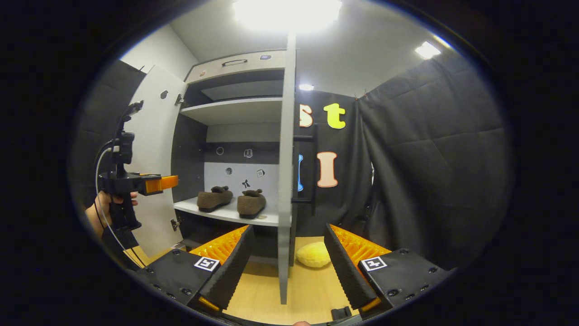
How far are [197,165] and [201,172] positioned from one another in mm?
60

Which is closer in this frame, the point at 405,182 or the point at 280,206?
the point at 280,206

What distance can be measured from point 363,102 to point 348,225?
127.2 centimetres

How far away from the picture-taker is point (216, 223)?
65.5cm

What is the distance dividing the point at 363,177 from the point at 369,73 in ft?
3.974

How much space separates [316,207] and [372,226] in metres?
0.494

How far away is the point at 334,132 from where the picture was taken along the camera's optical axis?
1163 millimetres

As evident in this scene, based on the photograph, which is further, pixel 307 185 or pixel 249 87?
pixel 307 185

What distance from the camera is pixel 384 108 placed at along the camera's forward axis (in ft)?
2.777

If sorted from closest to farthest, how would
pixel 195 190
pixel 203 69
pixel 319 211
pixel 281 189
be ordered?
pixel 281 189
pixel 203 69
pixel 195 190
pixel 319 211

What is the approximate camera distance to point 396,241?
23.64 inches

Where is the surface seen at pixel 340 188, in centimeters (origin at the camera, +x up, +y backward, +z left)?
(-20.9, -114.4, -42.3)

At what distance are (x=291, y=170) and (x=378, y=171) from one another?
1008 millimetres

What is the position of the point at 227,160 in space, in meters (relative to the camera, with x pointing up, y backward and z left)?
(0.033, -0.706, 0.329)

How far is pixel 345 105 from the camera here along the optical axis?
1196 millimetres

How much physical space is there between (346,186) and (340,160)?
0.259m

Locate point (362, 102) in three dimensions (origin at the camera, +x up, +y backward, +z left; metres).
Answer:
(0.696, -1.129, -0.686)

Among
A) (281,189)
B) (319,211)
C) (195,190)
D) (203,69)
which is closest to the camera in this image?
(281,189)

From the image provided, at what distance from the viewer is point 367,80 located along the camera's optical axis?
1095mm

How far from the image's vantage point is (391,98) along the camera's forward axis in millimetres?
754

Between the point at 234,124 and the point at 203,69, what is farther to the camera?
the point at 234,124

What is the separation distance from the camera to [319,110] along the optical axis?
1.168 meters

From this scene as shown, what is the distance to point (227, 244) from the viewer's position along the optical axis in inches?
3.82
